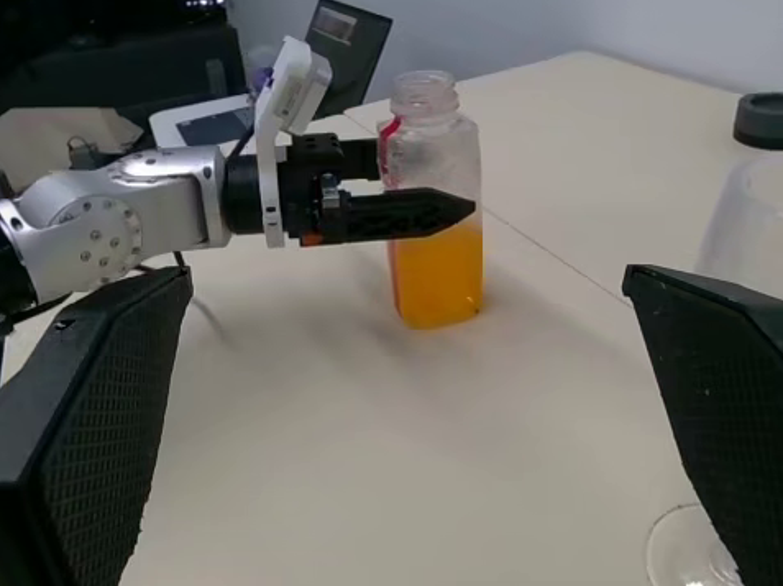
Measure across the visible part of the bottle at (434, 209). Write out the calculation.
Physical size ≈ 15.5 cm
Edge pixels: (422, 73), (445, 325)
Apparent size = √((445 - 422)² + (325 - 73)²) = 253 px
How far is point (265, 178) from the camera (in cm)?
35.4
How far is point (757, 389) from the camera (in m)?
0.071
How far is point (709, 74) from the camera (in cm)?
73.0
